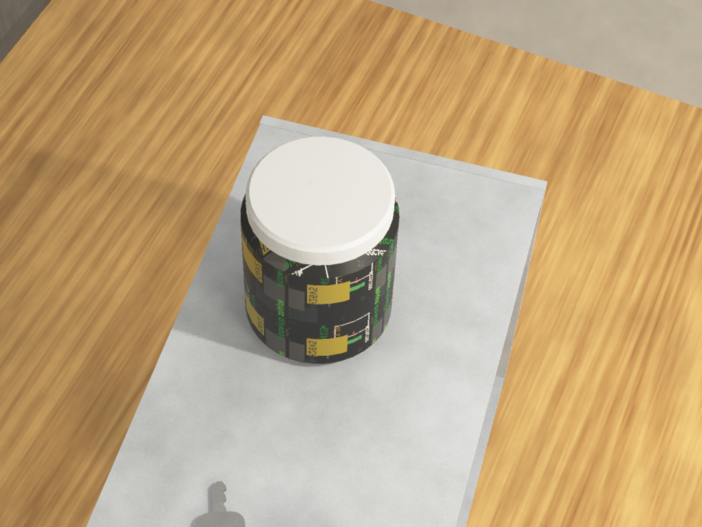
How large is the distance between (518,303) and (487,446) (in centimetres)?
12.1

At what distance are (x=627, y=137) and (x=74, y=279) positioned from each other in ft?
1.593

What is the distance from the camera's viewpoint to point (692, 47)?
7.248 ft

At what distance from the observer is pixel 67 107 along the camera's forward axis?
1257 mm

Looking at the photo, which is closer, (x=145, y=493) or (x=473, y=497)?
(x=145, y=493)

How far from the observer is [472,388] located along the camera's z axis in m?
0.827

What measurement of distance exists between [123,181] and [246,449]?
0.462 m

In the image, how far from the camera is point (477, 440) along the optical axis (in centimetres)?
80.8

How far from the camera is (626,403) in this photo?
43.11 inches

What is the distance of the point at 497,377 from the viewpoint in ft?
3.599

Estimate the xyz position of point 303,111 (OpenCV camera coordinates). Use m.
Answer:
(-0.041, -0.132, 1.261)

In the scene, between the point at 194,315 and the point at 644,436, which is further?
the point at 644,436

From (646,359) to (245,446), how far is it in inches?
16.90

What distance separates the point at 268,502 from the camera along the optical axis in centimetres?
78.1

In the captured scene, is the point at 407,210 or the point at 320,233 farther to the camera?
the point at 407,210

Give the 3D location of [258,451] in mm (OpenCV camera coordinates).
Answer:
(-51, 104, 800)

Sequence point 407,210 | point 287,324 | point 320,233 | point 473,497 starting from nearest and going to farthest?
point 320,233 → point 287,324 → point 407,210 → point 473,497

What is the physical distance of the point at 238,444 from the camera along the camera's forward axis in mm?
802

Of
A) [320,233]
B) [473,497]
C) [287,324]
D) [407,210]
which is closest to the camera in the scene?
[320,233]

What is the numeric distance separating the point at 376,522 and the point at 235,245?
0.202 m

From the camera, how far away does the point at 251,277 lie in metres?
0.794

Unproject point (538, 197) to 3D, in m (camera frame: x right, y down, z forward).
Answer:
(0.118, -0.041, 0.911)
